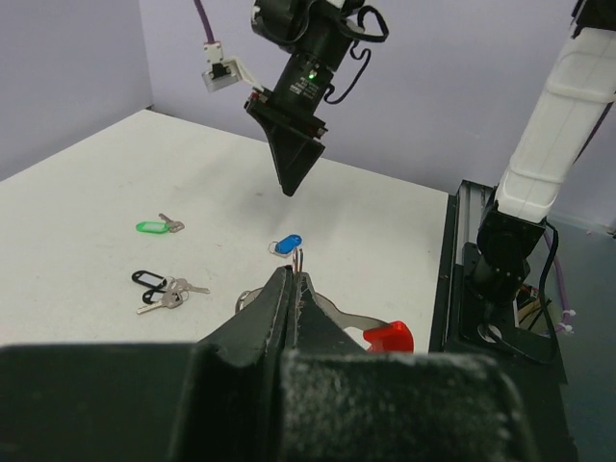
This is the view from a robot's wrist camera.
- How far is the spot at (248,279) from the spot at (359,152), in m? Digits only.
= 0.429
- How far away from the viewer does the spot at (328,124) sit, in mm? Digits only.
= 800
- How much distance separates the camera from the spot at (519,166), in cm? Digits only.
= 41.3
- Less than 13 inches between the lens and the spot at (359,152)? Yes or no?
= No
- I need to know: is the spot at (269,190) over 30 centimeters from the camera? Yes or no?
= Yes
